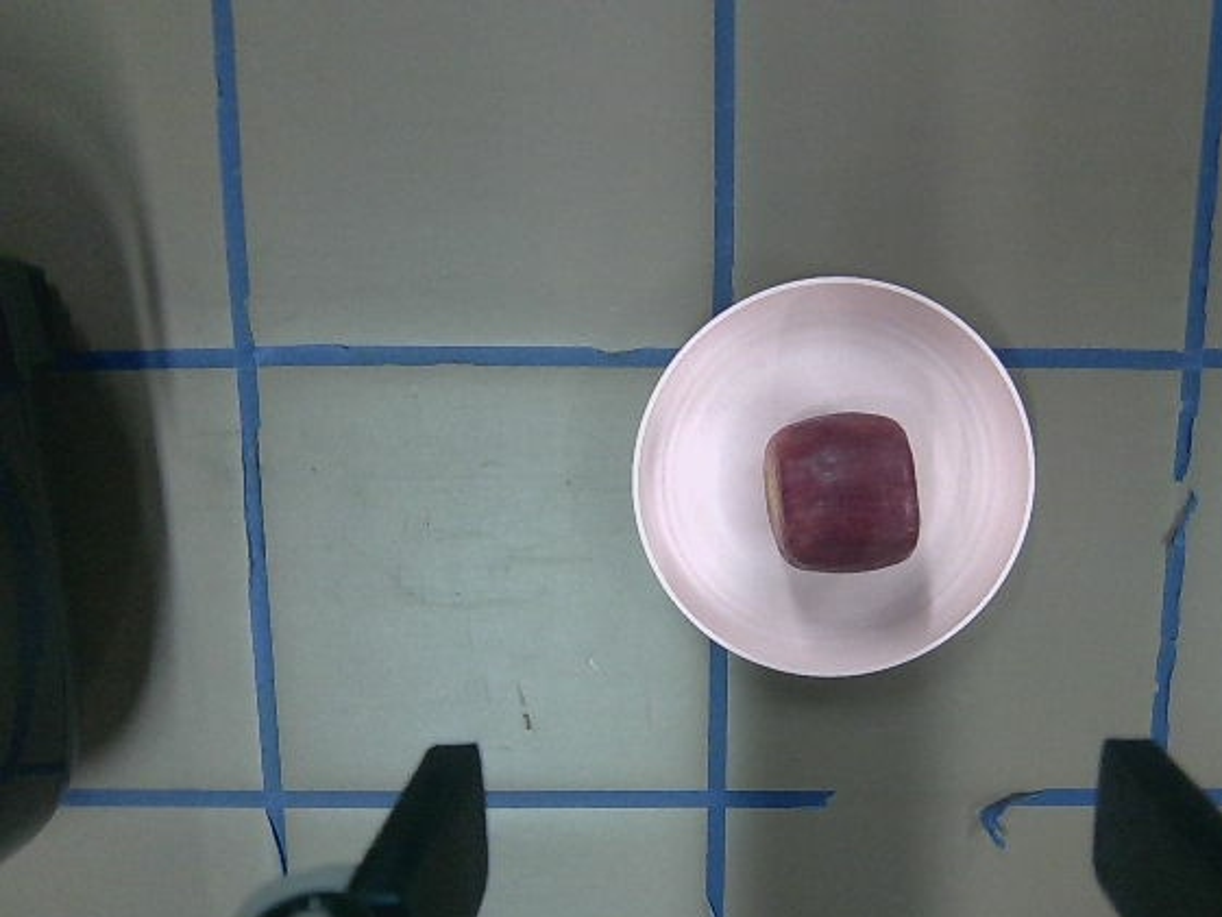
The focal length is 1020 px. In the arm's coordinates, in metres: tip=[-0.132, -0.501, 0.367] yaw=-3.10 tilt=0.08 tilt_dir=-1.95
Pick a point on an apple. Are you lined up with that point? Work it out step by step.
Apple: at (844, 491)
Where the gripper would land: (731, 503)
Offset right in the picture ≈ 0.047 m
Offset up in the picture ≈ 0.013 m
Picture right, in the arm's axes = (cos(yaw), sin(yaw)) = (cos(-3.10), sin(-3.10)) = (-0.999, -0.042)
Picture up, in the arm's axes = (-sin(yaw), cos(yaw)) = (0.042, -0.999)
Move = offset right × picture right + offset up × picture up = 0.047 × (-0.999, -0.042) + 0.013 × (0.042, -0.999) = (-0.046, -0.015) m
New position = tip + move = (-0.132, -0.501) + (-0.046, -0.015) = (-0.178, -0.516) m
Length of the move = √((-0.046)² + (-0.015)²) = 0.048 m
Lined up (within 0.02 m)? 0.048 ≥ 0.02, so no
